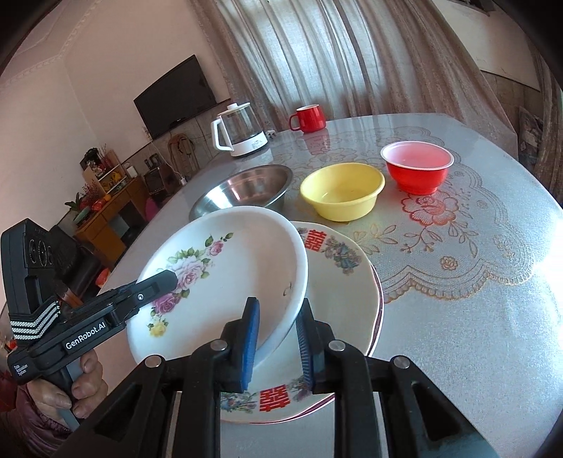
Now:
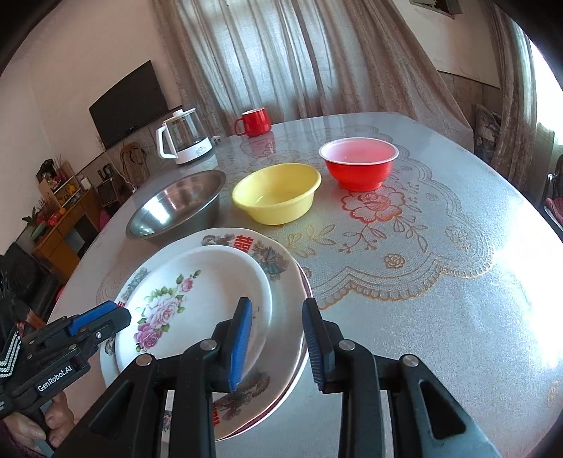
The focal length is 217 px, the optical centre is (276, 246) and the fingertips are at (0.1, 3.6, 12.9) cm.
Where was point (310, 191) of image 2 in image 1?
[376, 192]
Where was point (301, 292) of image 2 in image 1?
[373, 286]
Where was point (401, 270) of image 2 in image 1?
[454, 272]
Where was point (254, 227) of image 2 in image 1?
[320, 222]
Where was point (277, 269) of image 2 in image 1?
[350, 264]
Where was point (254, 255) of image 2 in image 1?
[327, 249]
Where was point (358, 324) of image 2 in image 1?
[415, 318]
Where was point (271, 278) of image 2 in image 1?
[345, 272]
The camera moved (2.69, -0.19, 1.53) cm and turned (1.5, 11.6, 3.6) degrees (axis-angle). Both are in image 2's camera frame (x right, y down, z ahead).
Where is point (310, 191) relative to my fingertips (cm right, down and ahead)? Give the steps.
Same point in image 1: (376, 192)
Lens distortion: too large to triangulate
Depth by eye ~ 23.3 cm
Right of the camera ~ 3.8 cm
Down from the camera ~ -6.1 cm
From the fingertips = (right, down, depth) - fingertips = (3.8, -6.1, 23.3) - (0.1, 3.6, 12.9) = (3.7, -9.7, 10.4) cm
Between the fingers? no
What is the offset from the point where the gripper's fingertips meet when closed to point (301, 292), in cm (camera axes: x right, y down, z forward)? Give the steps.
Same point in image 1: (373, 286)
Lens distortion: too large to triangulate
Depth by eye ~ 14.3 cm
Right of the camera = (x - centre x) * depth / focal length = (301 - 276) * 14.3 / 217 = 1.6 cm
Down from the camera = (y - centre y) * depth / focal length = (292 - 246) * 14.3 / 217 = 3.0 cm
From the fingertips = (right, down, depth) - fingertips = (1.6, 3.0, 14.3) - (0.1, 3.6, 12.9) = (1.5, -0.6, 1.4) cm
Between the fingers? maybe
